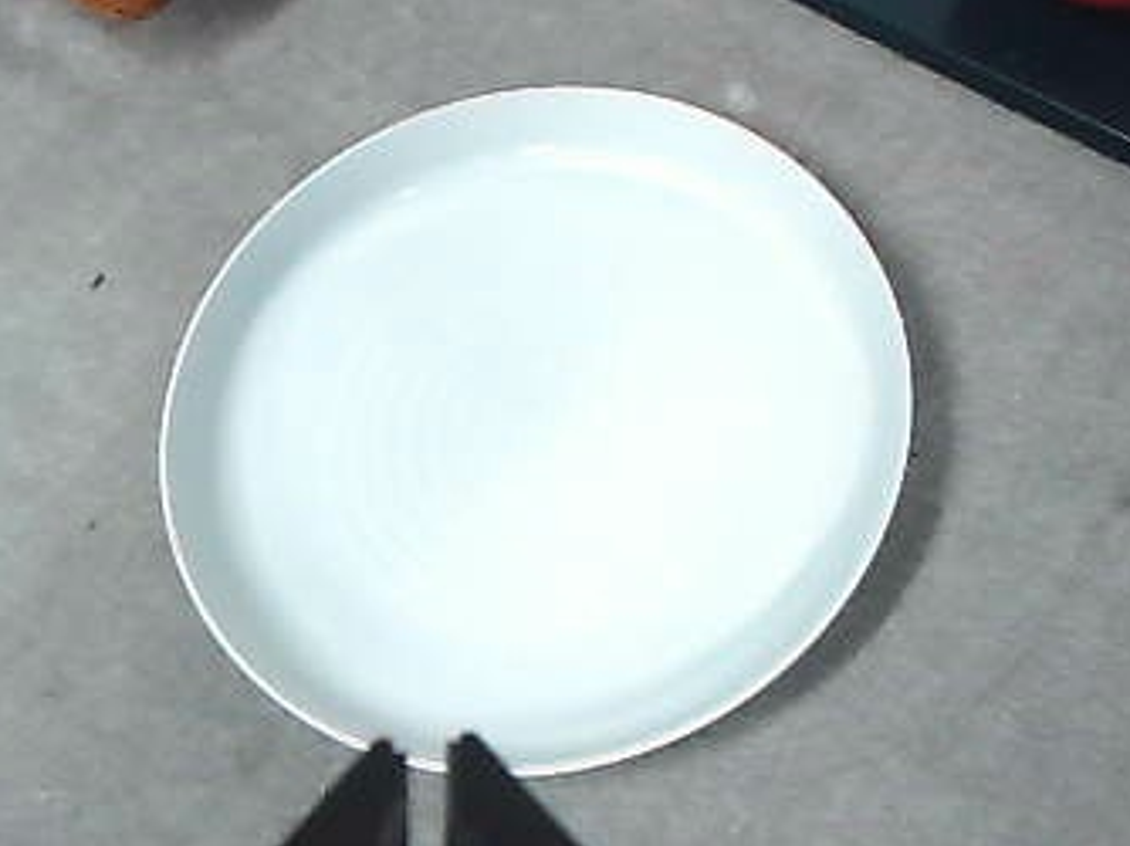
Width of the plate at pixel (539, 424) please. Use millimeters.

185

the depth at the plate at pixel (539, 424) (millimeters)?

387

